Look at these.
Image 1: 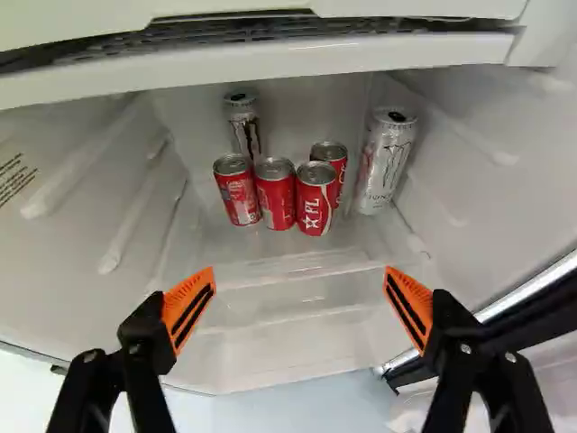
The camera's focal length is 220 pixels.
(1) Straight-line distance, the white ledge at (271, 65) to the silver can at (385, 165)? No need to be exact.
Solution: 0.22 metres
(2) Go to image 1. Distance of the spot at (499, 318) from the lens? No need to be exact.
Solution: 0.23 metres
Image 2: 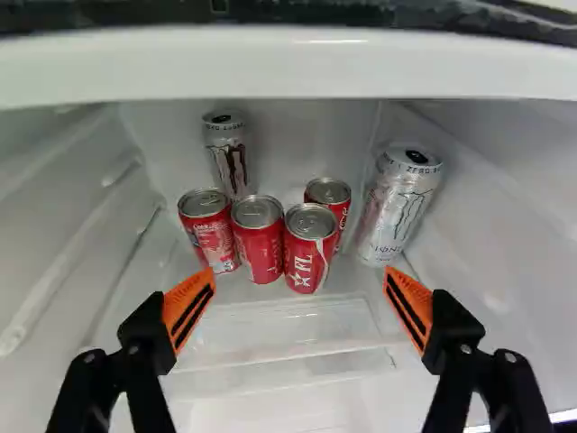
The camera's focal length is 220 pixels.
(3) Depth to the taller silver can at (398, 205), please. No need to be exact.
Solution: 0.23 metres
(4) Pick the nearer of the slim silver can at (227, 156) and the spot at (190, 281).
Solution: the spot at (190, 281)
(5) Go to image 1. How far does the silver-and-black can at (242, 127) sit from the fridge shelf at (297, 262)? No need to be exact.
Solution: 0.31 metres
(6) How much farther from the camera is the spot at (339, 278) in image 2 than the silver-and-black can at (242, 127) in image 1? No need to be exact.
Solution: 0.14 metres
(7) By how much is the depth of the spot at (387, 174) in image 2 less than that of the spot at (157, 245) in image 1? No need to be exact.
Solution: 0.10 metres
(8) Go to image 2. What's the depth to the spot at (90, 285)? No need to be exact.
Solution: 0.23 metres
